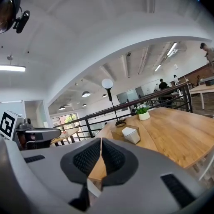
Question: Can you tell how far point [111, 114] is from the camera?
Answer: around 6.31 metres

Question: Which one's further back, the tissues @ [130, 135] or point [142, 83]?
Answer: point [142, 83]

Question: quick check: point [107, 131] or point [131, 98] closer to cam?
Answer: point [107, 131]

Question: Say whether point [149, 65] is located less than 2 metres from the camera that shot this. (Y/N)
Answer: N

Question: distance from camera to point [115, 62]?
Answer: around 3.76 metres

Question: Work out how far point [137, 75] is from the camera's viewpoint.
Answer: around 5.47 metres

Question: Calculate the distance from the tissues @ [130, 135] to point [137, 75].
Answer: around 6.61 metres

